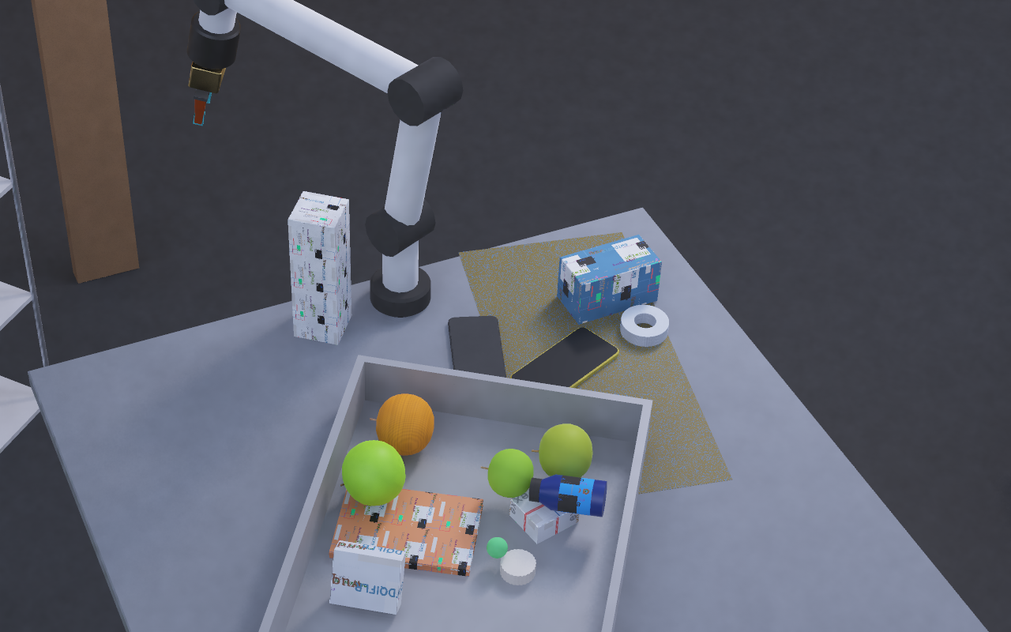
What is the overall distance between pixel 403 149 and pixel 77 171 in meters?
1.491

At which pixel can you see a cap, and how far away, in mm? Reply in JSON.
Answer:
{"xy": [517, 567], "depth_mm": 2295}

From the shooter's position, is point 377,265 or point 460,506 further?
point 377,265

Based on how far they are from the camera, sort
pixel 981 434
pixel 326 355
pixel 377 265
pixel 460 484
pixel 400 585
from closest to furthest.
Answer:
1. pixel 400 585
2. pixel 460 484
3. pixel 326 355
4. pixel 981 434
5. pixel 377 265

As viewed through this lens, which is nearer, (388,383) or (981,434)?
(388,383)

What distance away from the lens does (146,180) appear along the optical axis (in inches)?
166.24

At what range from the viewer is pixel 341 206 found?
2.507 metres

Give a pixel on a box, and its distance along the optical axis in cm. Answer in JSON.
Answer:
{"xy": [608, 279], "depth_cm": 263.3}

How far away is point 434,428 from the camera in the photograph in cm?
249.4

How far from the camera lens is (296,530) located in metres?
2.255

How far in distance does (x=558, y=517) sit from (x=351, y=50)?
2.223 ft

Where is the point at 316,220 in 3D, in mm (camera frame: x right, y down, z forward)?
(-254, -129, 2484)

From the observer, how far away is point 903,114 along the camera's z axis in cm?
453.1

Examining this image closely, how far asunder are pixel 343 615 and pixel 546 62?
260.9 centimetres

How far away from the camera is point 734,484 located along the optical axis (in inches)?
96.16

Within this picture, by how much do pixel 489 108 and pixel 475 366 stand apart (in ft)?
6.516

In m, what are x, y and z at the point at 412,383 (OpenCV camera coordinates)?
(-0.125, 0.091, 2.492)

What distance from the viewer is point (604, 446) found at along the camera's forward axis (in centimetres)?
248.1

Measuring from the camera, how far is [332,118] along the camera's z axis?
4.430 meters
